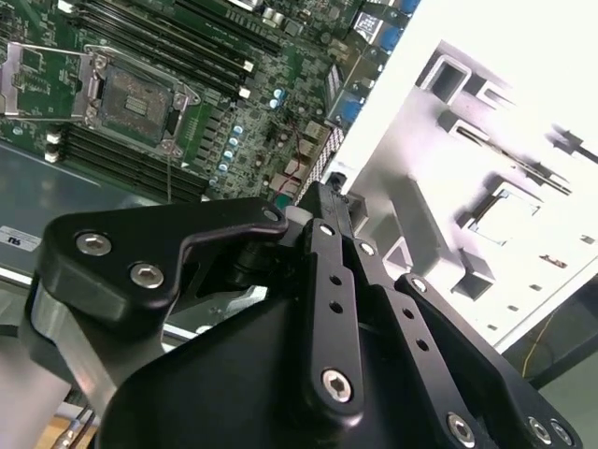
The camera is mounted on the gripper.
[INFO] the metal-framed socket at [135, 99] camera distance (centimeters): 33
[INFO] depth reading for the spot at [565, 367] (centimeters): 171
[INFO] measured depth of the spot at [161, 303] (centimeters): 7
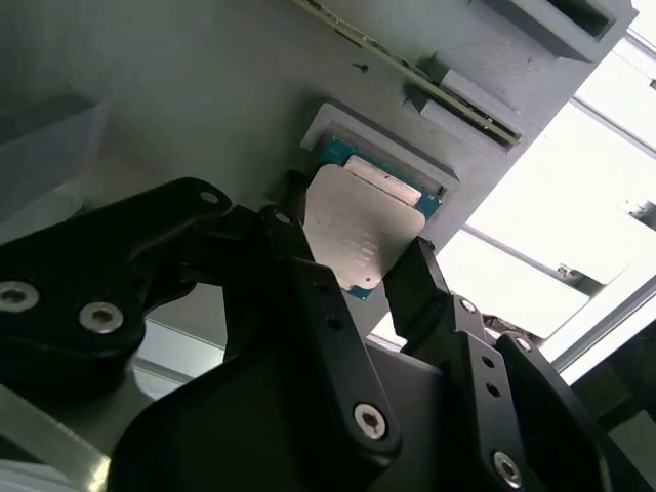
[INFO] the cpu at [365, 230] camera distance (centimeters): 15
[INFO] depth reading for the spot at [408, 334] (centimeters): 13
[INFO] measured depth of the spot at [64, 308] (centimeters): 6
